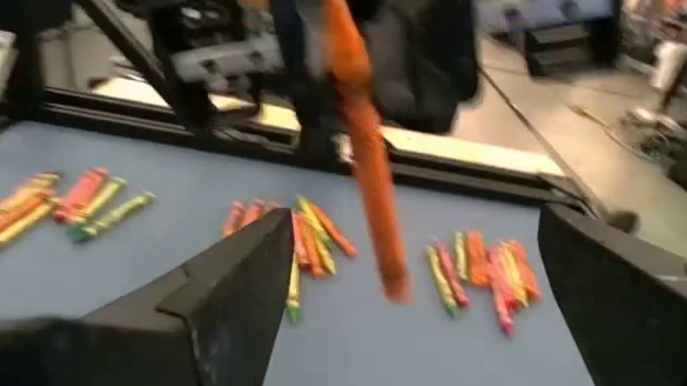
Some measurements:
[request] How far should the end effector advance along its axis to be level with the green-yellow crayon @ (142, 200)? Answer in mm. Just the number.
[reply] 305
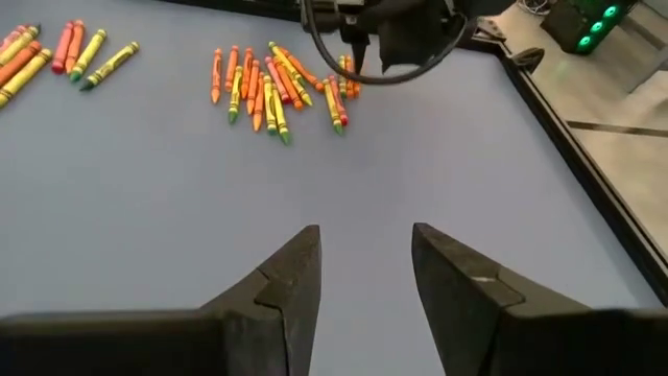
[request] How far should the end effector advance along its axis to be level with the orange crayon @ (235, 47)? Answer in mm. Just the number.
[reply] 345
